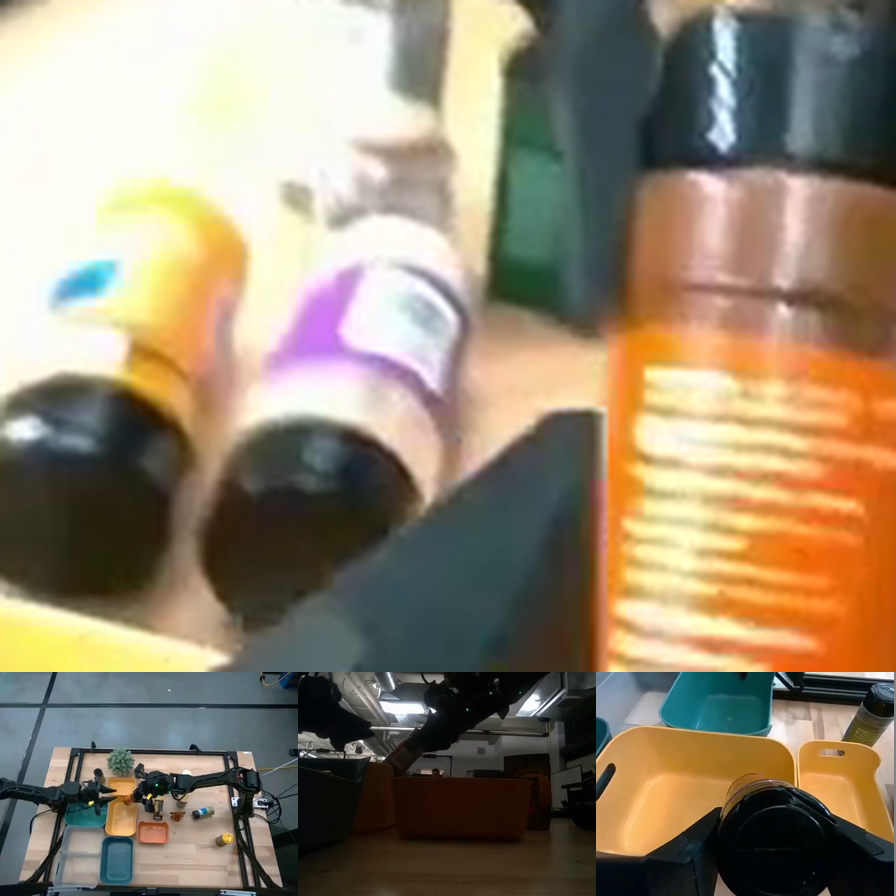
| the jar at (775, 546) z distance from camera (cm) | 15.7 |
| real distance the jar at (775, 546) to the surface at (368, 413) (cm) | 18.2 |
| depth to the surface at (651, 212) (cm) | 17.0 |
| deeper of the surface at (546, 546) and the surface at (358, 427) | surface at (358, 427) |
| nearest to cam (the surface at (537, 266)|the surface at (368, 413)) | surface at (368, 413) |
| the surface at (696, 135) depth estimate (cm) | 16.6 |
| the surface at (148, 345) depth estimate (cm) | 34.5 |
